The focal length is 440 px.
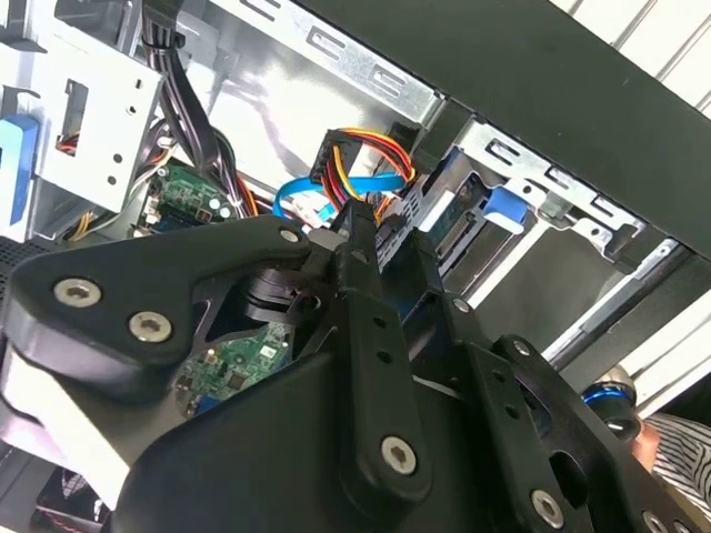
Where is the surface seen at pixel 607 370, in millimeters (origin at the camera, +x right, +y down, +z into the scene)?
(113, 47, 195)

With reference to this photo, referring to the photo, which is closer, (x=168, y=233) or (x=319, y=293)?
(x=168, y=233)

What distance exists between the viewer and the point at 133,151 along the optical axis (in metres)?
0.162

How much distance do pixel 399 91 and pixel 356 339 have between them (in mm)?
92

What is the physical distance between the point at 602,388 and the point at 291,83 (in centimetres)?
38.7

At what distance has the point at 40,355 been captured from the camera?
0.211 feet

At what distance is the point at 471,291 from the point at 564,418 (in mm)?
103

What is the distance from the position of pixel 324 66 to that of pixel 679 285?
0.157m

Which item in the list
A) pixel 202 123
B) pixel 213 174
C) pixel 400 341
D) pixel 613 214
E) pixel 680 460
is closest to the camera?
pixel 400 341

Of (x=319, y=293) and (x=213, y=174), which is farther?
(x=213, y=174)

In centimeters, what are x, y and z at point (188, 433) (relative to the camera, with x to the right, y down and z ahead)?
(-2.3, 2.4, 6.2)

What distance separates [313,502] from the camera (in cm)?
6.0

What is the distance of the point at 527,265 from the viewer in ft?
0.924

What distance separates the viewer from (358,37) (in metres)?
0.130

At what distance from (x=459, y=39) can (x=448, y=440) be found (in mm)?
111

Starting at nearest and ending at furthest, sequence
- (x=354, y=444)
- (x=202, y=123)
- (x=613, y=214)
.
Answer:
(x=354, y=444), (x=613, y=214), (x=202, y=123)

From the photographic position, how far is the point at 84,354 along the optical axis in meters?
0.063

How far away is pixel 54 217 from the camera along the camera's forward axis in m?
0.201

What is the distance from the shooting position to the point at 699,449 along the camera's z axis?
66.4 cm

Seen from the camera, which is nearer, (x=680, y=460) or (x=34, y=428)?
(x=34, y=428)

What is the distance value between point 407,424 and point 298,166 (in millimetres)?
286

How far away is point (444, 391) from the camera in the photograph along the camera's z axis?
0.305 feet

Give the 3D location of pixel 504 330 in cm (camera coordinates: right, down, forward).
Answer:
(9.3, 4.1, 27.1)
